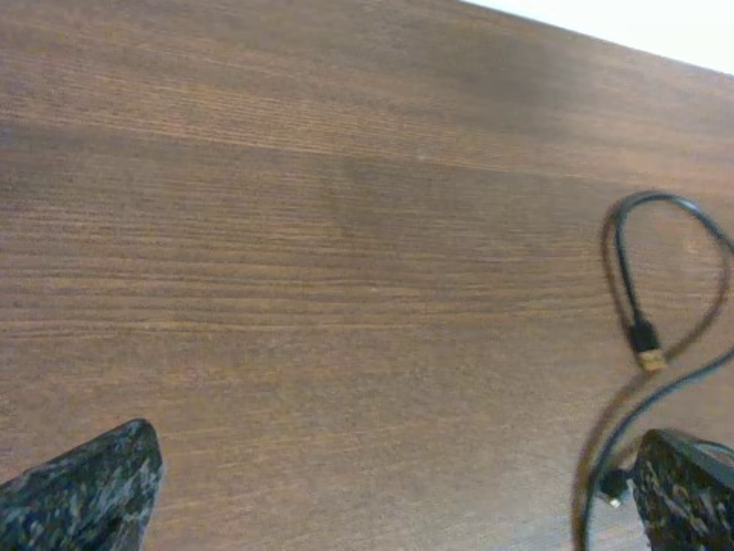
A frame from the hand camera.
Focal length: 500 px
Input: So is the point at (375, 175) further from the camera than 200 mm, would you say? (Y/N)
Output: Y
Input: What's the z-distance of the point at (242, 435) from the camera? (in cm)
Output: 23.6 cm
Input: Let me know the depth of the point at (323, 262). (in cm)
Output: 27.6 cm
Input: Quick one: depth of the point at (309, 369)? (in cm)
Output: 25.6 cm
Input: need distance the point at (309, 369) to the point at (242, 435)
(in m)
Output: 0.044 m
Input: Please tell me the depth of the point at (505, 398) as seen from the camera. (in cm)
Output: 28.6 cm
